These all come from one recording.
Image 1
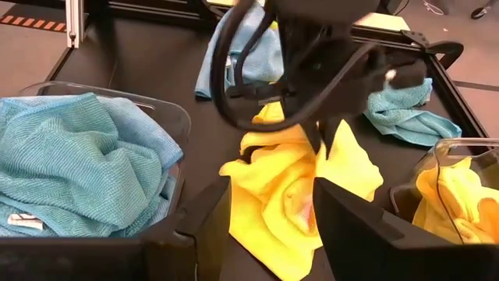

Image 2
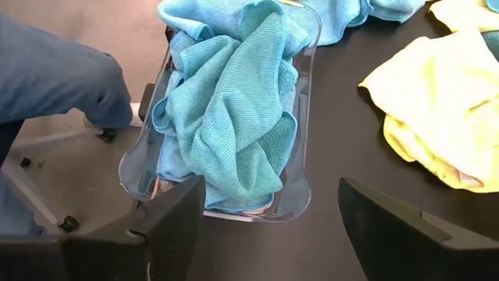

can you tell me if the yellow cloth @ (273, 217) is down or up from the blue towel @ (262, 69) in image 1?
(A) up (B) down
B

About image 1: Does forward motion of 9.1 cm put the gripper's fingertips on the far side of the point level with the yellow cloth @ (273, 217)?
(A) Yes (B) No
B

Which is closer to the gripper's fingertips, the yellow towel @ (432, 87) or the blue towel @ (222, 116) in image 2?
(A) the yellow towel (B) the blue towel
B

